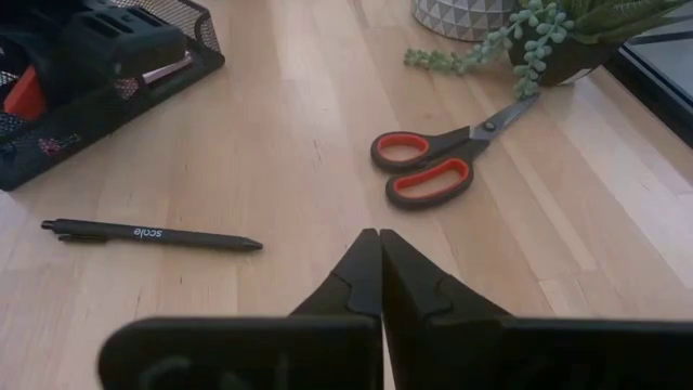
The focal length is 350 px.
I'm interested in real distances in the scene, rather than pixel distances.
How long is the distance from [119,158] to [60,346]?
0.140 metres

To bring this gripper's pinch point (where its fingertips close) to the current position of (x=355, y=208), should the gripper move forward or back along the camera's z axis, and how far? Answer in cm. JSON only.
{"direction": "forward", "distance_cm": 14.5}

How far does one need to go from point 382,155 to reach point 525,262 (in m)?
0.129

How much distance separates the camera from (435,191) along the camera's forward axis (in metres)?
0.264

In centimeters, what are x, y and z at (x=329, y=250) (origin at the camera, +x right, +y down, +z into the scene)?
(-1.0, 3.8, 23.3)

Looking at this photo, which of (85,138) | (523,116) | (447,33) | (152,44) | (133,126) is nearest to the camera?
(152,44)

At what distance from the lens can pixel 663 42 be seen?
358 millimetres

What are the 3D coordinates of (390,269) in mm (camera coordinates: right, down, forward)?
(11, 18, 82)

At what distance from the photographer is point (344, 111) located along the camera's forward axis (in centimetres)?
31.5

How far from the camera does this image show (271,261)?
0.227m

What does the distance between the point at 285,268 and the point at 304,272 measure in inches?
0.51

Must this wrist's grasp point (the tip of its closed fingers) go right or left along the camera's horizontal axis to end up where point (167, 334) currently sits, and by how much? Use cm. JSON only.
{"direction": "left", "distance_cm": 2.8}

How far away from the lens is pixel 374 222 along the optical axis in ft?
0.812

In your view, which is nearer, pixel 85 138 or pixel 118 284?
pixel 118 284

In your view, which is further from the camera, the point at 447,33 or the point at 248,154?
the point at 447,33

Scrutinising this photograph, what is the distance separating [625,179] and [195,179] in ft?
1.115

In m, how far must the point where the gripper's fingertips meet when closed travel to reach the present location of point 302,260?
0.127

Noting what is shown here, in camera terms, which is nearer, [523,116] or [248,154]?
[248,154]

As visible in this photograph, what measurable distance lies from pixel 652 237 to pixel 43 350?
1.290ft

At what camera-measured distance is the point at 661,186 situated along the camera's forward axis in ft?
0.903

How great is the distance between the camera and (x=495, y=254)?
236mm

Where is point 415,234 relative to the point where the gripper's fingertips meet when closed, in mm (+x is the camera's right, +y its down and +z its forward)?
(38, 9, 134)

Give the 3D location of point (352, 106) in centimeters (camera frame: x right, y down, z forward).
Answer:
(0.7, -8.0, 31.9)

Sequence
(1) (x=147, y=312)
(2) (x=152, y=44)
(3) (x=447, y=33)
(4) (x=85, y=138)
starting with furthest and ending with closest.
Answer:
1. (3) (x=447, y=33)
2. (4) (x=85, y=138)
3. (2) (x=152, y=44)
4. (1) (x=147, y=312)

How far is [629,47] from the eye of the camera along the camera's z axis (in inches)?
13.96

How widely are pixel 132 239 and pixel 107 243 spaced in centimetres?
1.8

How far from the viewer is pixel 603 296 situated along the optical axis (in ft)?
0.725
